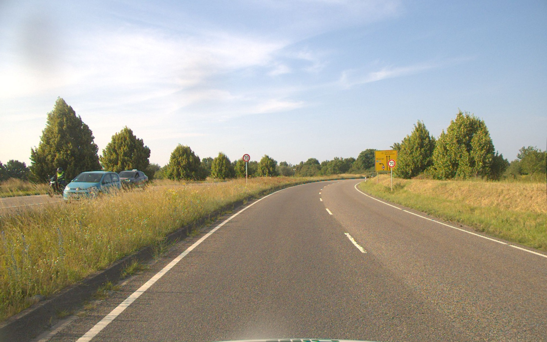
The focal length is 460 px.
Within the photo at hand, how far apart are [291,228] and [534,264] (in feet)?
21.3

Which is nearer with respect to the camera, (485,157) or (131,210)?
(131,210)

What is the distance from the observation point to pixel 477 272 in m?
7.57

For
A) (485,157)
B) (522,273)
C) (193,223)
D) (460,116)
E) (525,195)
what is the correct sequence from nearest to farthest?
(522,273), (193,223), (525,195), (485,157), (460,116)

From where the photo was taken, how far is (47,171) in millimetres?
49084

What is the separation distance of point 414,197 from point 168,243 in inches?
770

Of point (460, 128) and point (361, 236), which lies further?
point (460, 128)

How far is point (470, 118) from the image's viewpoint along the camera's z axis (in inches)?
1282

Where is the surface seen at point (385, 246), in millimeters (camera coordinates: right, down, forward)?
(2361, 1626, 10094)

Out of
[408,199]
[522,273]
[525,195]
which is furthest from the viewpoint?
[408,199]

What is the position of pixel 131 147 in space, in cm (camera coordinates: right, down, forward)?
(-2117, -288, 6637)

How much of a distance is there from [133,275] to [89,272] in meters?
0.80

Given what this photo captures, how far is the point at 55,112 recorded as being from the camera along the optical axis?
5155 centimetres

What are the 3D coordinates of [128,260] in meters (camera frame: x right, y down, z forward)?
(-2.44, 1.43, 7.52)

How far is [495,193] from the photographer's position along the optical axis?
18.4 metres

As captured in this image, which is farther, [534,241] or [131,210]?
[534,241]

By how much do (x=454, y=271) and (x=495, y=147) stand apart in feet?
87.3

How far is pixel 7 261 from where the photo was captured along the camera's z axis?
5454 mm

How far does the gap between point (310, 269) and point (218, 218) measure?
8.57 metres

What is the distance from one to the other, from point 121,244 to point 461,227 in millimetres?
10584

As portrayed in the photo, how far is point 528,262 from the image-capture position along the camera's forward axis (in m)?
8.64

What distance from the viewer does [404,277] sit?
7106 millimetres

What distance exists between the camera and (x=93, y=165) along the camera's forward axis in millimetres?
52154
